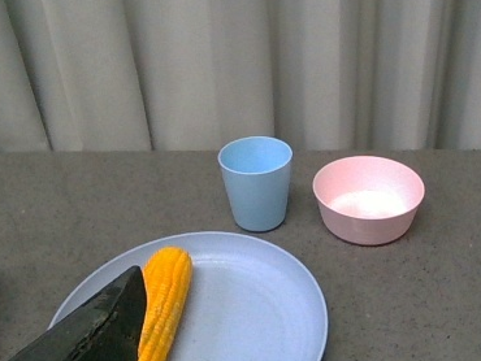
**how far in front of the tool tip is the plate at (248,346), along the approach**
215 millimeters.

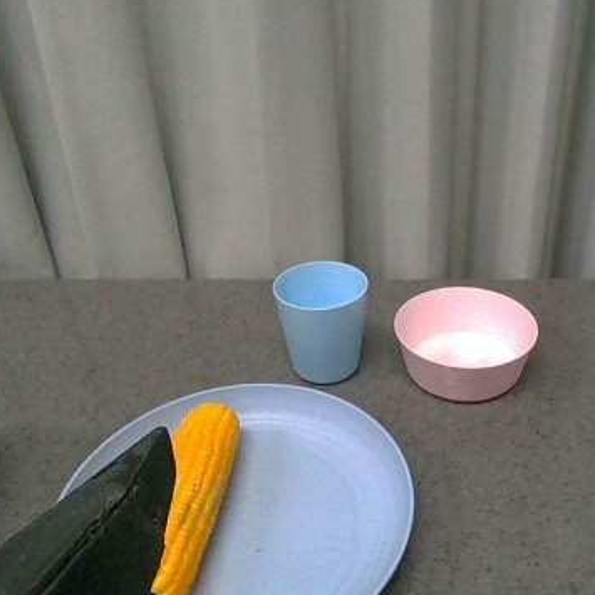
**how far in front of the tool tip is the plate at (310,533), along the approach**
214 millimeters.

